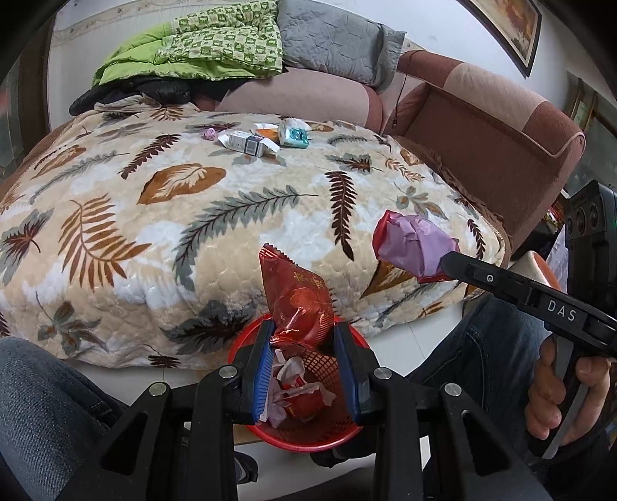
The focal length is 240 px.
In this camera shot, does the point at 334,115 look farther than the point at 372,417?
Yes

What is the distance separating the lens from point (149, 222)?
0.819 feet

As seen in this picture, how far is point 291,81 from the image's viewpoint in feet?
2.279

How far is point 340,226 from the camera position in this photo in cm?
34.3

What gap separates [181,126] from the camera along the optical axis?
1.608 ft

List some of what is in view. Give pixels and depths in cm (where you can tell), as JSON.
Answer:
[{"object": "teal tissue pack", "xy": [295, 135], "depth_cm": 50.9}, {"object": "leaf-print blanket", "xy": [185, 216], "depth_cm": 27.1}, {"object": "red foil wrapper", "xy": [299, 299], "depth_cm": 11.9}, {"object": "red mesh basket", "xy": [347, 432]}]

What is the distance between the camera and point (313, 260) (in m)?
0.304

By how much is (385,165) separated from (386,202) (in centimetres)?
22.4

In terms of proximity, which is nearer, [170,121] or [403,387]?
[403,387]

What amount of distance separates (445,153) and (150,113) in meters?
1.081

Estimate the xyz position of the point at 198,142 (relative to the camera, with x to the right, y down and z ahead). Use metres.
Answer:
(-0.234, -0.273, 0.434)

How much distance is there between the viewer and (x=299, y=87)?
713mm

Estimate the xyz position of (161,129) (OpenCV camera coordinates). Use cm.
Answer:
(-36.7, -35.2, 45.2)

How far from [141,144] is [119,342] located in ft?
1.323

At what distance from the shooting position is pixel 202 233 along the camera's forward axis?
0.266m

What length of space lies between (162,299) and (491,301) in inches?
15.72

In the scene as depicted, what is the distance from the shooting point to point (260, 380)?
3.16 inches

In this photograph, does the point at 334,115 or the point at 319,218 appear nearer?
the point at 319,218
